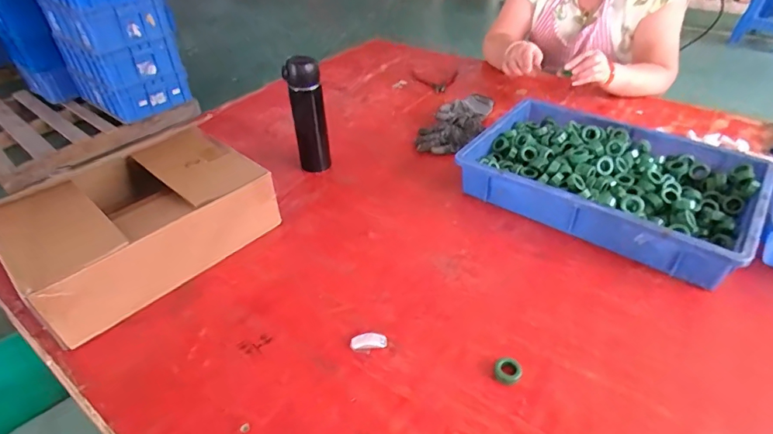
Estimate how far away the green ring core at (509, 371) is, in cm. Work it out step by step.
Edges: (493, 371), (522, 371)
Actual size ≈ 3.5 cm
Size in pixels = 522 − 493 = 29 px
Focal length ≈ 460 px
Distance = focal length × actual size ÷ size in pixels = 460 × 3.5 ÷ 29 = 55.5 cm
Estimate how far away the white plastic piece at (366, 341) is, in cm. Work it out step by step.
Edges: (349, 343), (387, 339)
Actual size ≈ 4.8 cm
Size in pixels = √((387 − 349)² + (343 − 339)²) = 38 px
Distance = focal length × actual size ÷ size in pixels = 460 × 4.8 ÷ 38 = 58.1 cm
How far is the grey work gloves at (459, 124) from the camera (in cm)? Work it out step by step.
Edges: (419, 151), (487, 96)
Actual size ≈ 19.5 cm
Size in pixels = √((487 − 419)² + (151 − 96)²) = 87 px
Distance = focal length × actual size ÷ size in pixels = 460 × 19.5 ÷ 87 = 103.1 cm
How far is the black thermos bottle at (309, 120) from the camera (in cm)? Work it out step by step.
Edges: (298, 55), (314, 172)
Actual size ≈ 22.2 cm
Size in pixels = √((314 − 298)² + (172 − 55)²) = 118 px
Distance = focal length × actual size ÷ size in pixels = 460 × 22.2 ÷ 118 = 86.5 cm
